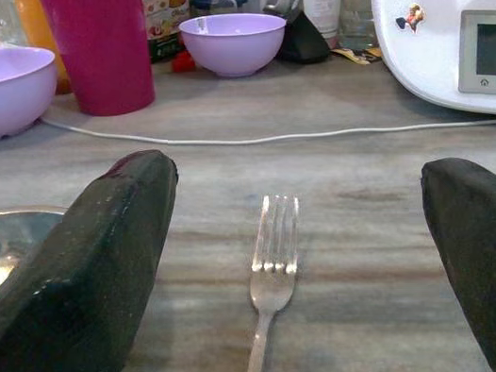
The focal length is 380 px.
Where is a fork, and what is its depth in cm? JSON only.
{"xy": [272, 276], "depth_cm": 20.7}
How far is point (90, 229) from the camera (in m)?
0.062
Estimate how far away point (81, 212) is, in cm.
6.6
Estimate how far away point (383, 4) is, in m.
0.384
